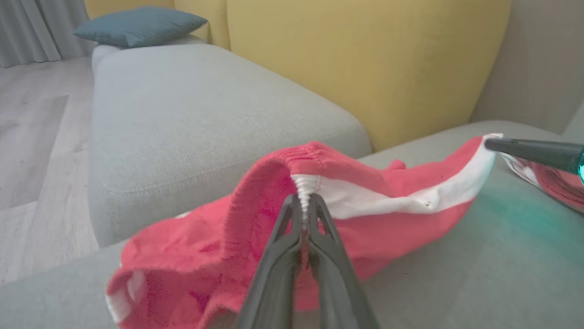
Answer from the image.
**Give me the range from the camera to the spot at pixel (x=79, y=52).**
270 centimetres.

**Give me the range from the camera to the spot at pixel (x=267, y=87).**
70 centimetres.

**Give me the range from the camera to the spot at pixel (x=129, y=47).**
121 centimetres.

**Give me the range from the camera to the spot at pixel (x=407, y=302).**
19 centimetres.

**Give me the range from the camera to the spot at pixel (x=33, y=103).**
160 centimetres.

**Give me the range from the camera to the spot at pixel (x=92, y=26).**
128 centimetres.

